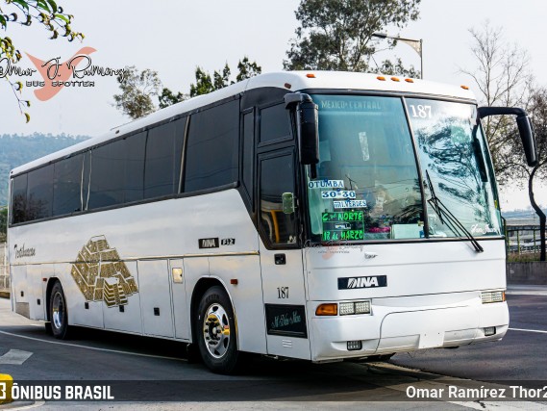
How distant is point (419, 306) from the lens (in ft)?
29.7

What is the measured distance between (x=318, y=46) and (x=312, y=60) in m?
0.84

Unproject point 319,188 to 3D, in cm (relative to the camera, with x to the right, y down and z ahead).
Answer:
(48, -18, 893)

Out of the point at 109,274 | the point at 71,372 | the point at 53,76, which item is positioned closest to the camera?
the point at 71,372

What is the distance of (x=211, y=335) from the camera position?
36.0 ft

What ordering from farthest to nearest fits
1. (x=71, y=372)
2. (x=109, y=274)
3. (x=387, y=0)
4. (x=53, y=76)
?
(x=387, y=0), (x=53, y=76), (x=109, y=274), (x=71, y=372)

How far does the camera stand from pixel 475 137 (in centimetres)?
1007

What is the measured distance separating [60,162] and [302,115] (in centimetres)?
970

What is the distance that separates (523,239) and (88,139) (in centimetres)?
2337

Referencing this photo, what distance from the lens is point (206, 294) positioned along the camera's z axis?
36.4 ft

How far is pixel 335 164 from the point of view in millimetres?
9022

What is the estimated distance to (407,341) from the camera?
8879 mm

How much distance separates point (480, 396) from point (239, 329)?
9.50 feet

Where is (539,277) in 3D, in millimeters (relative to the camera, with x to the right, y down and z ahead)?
(9384, 2541, 30474)

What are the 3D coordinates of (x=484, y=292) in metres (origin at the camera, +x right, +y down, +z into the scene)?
(2.34, 0.96, 9.59)

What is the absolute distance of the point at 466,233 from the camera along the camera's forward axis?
9549 millimetres

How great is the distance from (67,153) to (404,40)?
57.3ft

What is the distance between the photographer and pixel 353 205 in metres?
8.94

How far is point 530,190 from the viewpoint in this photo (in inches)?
1414

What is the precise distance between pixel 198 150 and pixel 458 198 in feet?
12.1

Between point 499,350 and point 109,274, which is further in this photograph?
point 109,274

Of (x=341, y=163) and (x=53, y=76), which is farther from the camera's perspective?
(x=53, y=76)
